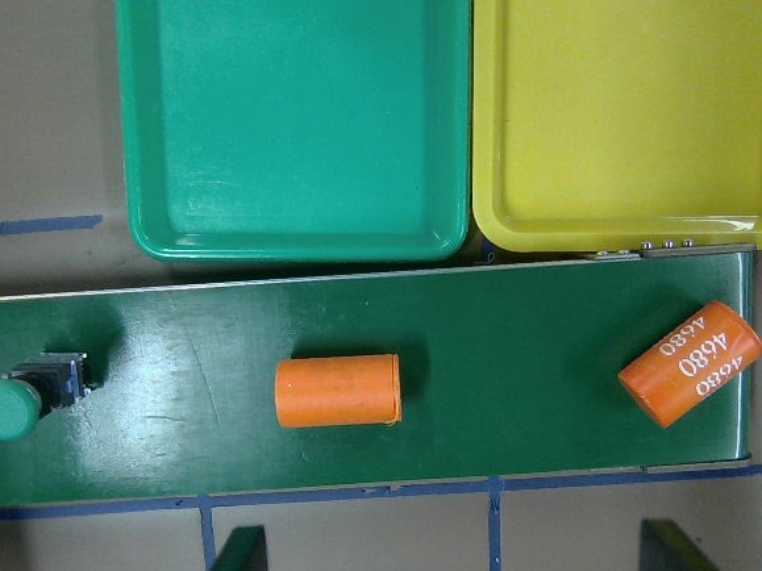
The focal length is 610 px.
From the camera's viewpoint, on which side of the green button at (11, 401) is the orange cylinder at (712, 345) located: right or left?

right

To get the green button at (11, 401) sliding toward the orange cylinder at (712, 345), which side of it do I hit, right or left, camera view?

left

